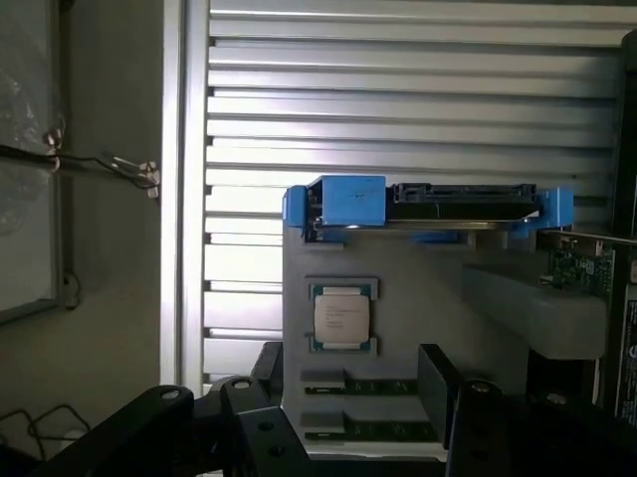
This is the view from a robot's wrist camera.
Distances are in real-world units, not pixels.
The estimated distance from the point at <84, 320> to the point at <505, 236> is 122.1 cm.
Behind the point at <505, 236>, at a greater camera distance, sits the point at <37, 173>, by 70.2 cm.
In this photo, of the point at <303, 175> and the point at <130, 106>, the more distant one is the point at <130, 106>.
By my estimate, the point at <109, 278> is 114.6 cm from the camera.
By my estimate, the point at <516, 406> is 9.5 cm from the camera.
Looking through the camera, the point at <84, 320> is about 115.8 cm away.
